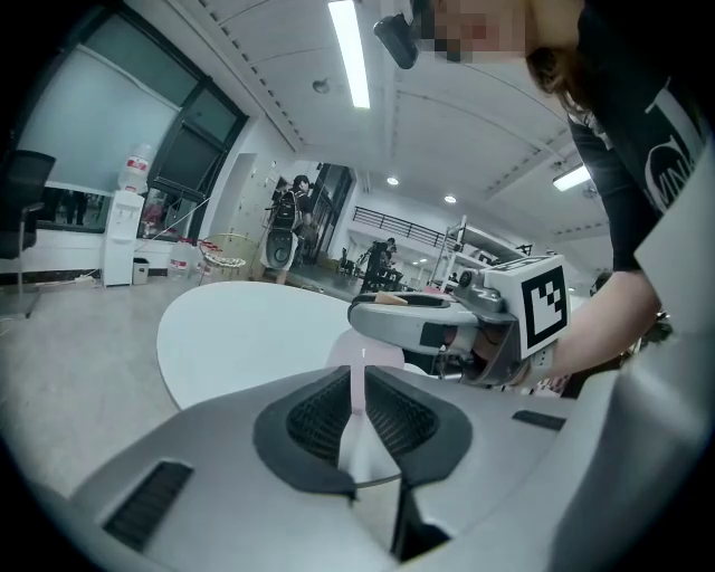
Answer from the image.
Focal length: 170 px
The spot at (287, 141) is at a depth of 238.2 cm.
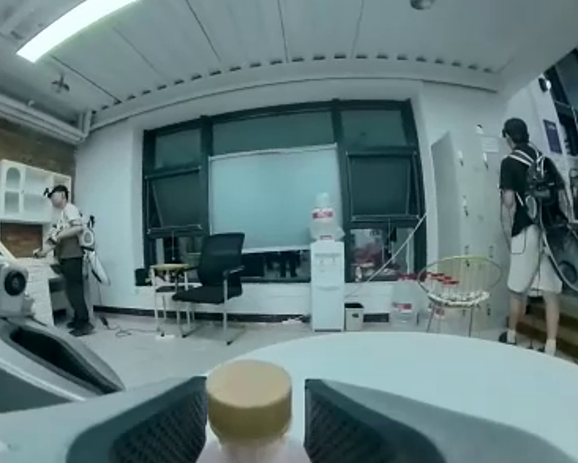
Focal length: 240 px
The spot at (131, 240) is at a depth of 250.6 cm.
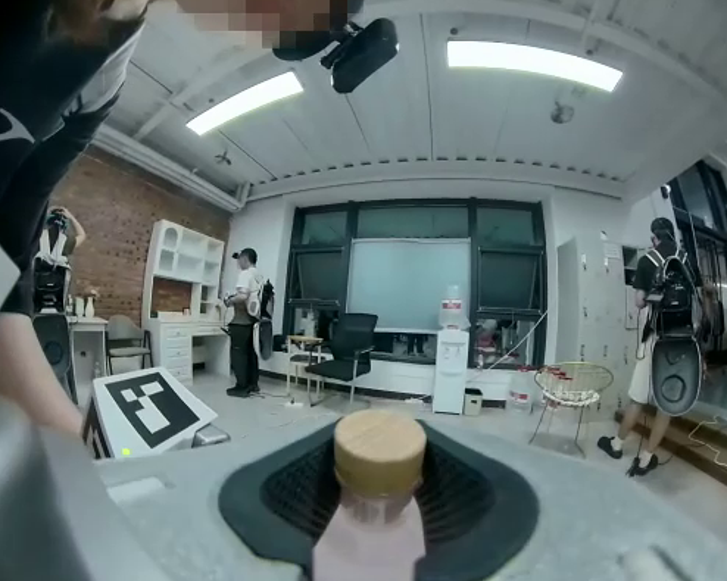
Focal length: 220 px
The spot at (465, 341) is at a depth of 187.7 cm.
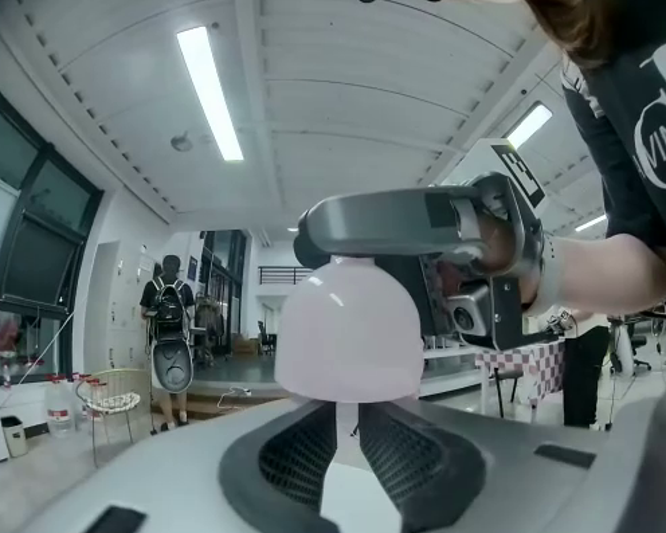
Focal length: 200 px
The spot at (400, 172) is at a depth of 234.6 cm.
